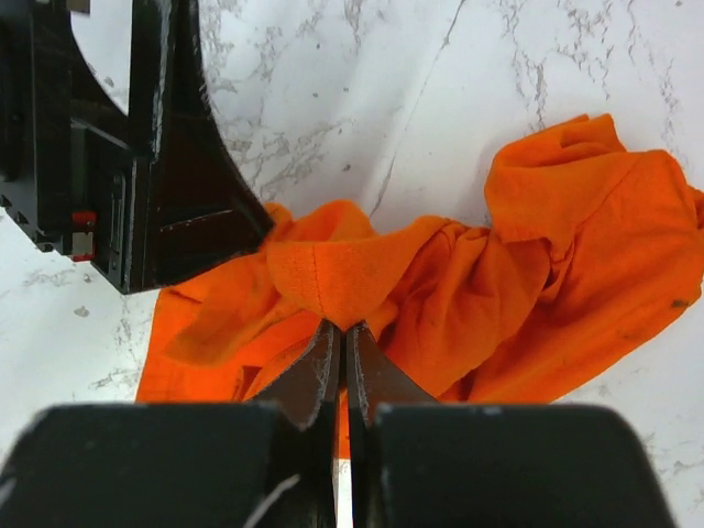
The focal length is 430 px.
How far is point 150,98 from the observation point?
13.0 centimetres

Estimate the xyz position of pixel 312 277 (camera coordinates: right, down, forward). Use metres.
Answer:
(-0.012, 0.004, 0.137)

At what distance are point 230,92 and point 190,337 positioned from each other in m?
0.189

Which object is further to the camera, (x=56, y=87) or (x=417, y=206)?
(x=417, y=206)

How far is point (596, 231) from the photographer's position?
0.930 ft

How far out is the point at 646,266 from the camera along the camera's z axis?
268 millimetres

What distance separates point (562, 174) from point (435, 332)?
0.136m

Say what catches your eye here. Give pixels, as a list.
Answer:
- orange t-shirt (363,275)

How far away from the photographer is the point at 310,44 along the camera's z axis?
32.0cm

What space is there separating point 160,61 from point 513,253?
0.764 feet

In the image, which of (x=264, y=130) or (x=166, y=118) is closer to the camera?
(x=166, y=118)

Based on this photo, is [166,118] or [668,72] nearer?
[166,118]

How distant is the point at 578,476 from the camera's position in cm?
3.1

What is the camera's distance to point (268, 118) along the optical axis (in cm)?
31.9

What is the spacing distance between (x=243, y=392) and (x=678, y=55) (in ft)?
1.316

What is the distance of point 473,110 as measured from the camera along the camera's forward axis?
1.042 ft

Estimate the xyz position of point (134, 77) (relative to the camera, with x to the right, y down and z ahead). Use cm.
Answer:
(-6.7, -5.9, 13.3)

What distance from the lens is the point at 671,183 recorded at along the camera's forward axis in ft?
0.898
